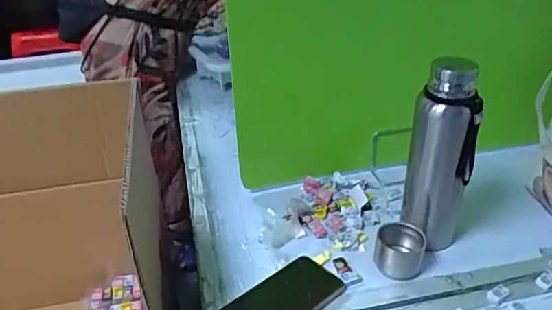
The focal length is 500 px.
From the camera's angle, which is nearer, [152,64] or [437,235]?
[437,235]

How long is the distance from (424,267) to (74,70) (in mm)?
1264

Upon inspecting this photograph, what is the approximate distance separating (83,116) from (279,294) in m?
0.353

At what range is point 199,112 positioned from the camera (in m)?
1.029

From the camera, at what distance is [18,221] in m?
0.811

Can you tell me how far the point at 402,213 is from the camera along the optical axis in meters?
0.729

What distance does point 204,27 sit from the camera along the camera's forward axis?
4.149ft

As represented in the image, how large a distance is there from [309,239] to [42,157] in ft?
1.330

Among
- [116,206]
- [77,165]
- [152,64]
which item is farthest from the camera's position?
[152,64]

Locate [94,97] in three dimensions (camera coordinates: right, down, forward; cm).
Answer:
(-23.9, -7.5, 65.5)

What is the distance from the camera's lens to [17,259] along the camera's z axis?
85.9cm

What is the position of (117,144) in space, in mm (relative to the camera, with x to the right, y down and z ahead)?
(-232, -16, 729)

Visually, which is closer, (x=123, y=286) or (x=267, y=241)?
(x=267, y=241)

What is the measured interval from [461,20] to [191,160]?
1.681 feet

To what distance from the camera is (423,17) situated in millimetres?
753

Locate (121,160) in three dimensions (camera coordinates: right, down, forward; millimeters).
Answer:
(-236, 8, 759)

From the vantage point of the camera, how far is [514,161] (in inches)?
32.69

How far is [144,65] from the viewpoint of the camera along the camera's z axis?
3.512 feet

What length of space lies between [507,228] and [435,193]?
0.155 metres

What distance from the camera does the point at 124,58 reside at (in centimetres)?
97.4

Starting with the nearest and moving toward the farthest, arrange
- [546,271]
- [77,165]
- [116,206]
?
[546,271] < [77,165] < [116,206]

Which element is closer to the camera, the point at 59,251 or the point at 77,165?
the point at 77,165

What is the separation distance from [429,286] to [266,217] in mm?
241
